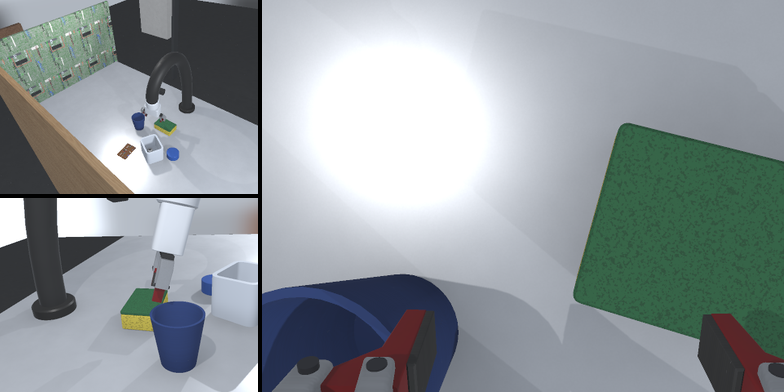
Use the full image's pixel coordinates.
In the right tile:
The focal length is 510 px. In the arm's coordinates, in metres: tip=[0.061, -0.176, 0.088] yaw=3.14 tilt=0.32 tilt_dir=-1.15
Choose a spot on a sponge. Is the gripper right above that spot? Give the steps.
Sponge: pixel (688, 236)
Spot straight below the gripper: (578, 280)
Error right in the picture ≈ 0.037 m
Error up in the picture ≈ 0.023 m
Picture right, in the arm's axes = (cos(yaw), sin(yaw)) = (cos(3.14), sin(3.14)) = (-1.000, 0.002)
Picture up, in the arm's axes = (-sin(yaw), cos(yaw)) = (-0.002, -1.000)
Move = error right × picture right + error up × picture up = 0.037 × (-1.000, 0.002) + 0.023 × (-0.002, -1.000) = (-0.037, -0.023) m
Goal = tip + move = (0.061, -0.176) + (-0.037, -0.023) = (0.024, -0.199) m
Length of the move = √((-0.037)² + (-0.023)²) = 0.044 m
Lined up (within 0.02 m)? 0.044 ≥ 0.02, so no
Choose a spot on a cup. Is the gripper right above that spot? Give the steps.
Cup: pixel (344, 330)
Spot straight below the gripper: (578, 280)
Error right in the picture ≈ -0.099 m
Error up in the picture ≈ -0.023 m
Picture right, in the arm's axes = (cos(yaw), sin(yaw)) = (cos(3.14), sin(3.14)) = (-1.000, 0.002)
Picture up, in the arm's axes = (-sin(yaw), cos(yaw)) = (-0.002, -1.000)
Move = error right × picture right + error up × picture up = -0.099 × (-1.000, 0.002) + (-0.023) × (-0.002, -1.000) = (0.099, 0.023) m
Goal = tip + move = (0.061, -0.176) + (0.099, 0.023) = (0.160, -0.153) m
Length of the move = √(0.099² + 0.023²) = 0.102 m
Lined up (within 0.02 m)? 0.102 ≥ 0.02, so no
